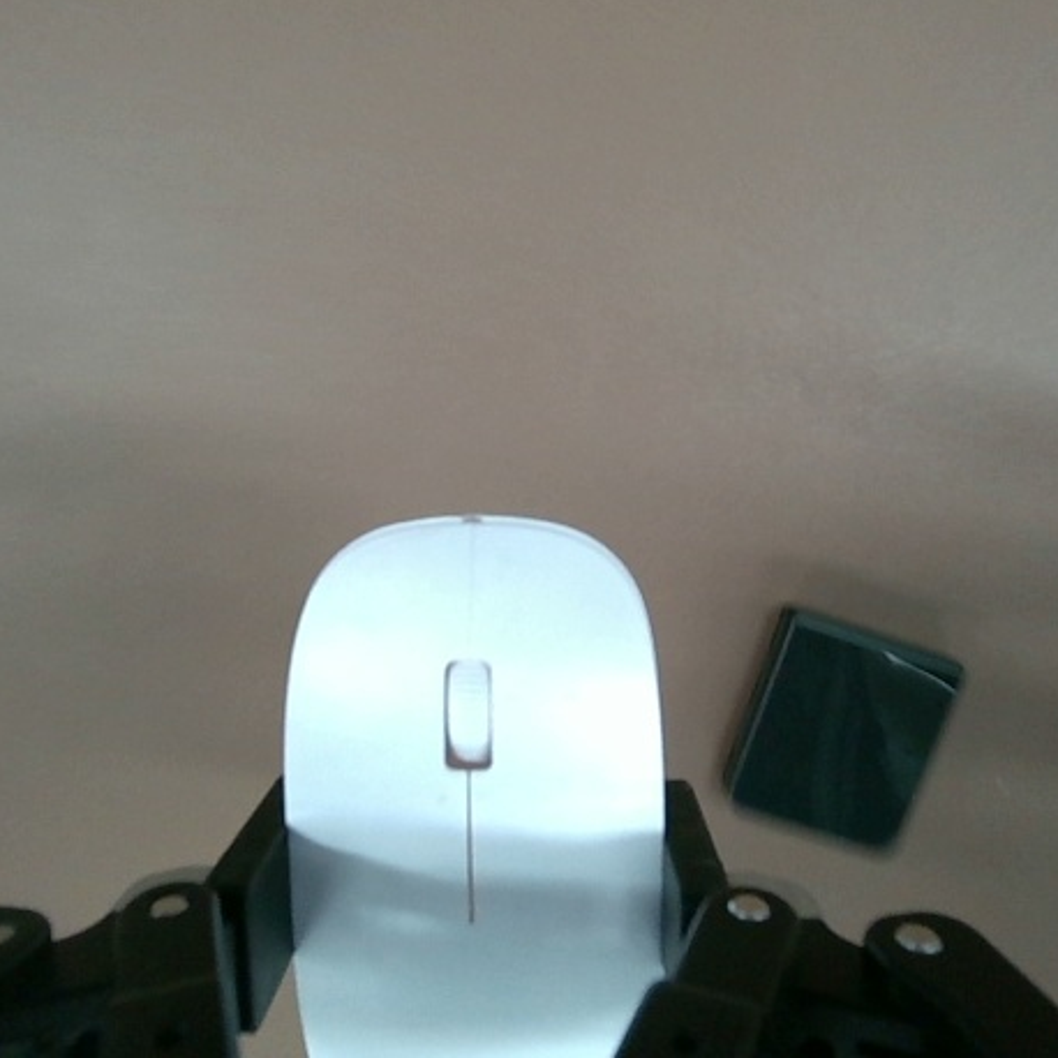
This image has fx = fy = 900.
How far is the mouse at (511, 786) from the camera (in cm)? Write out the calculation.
True size: about 5.6 cm
Opposite edges: (285, 786), (661, 786)
Size in pixels = 661 - 285 = 376 px
Depth = focal length * true size / size in pixels = 900 * 5.6 / 376 = 13.4 cm
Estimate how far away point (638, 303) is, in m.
0.344
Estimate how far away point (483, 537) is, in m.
0.136
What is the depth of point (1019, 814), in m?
0.366
